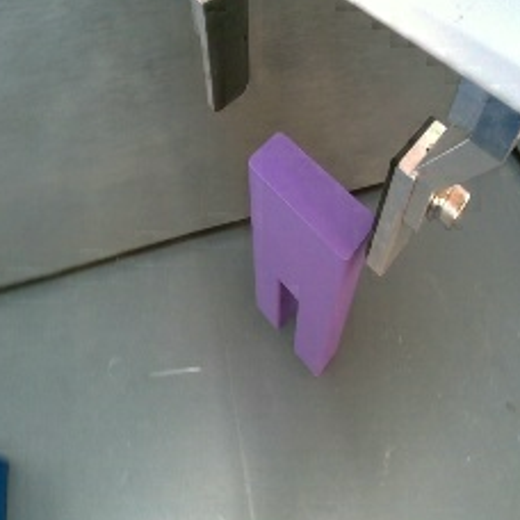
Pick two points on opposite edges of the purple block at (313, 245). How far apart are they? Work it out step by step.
Real size ≈ 10.1 cm
Opposite edges: (309, 159), (319, 373)
Apparent size = √((319 - 309)² + (373 - 159)²) = 214 px
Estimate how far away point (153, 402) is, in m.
0.204
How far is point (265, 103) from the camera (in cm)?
24.1
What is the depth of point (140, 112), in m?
0.225
